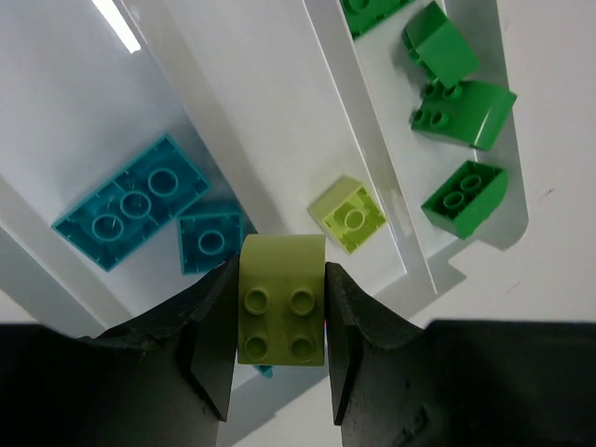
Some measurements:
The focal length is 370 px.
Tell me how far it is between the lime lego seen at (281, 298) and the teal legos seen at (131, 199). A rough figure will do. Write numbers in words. three inches
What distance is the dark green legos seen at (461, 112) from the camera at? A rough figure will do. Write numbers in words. eight inches
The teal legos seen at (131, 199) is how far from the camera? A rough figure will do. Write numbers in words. six inches
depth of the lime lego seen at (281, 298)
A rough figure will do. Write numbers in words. five inches
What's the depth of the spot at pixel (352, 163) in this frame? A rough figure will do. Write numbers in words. nine inches
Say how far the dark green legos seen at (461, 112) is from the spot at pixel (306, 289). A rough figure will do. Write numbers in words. five inches
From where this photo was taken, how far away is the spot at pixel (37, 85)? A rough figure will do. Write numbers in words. six inches
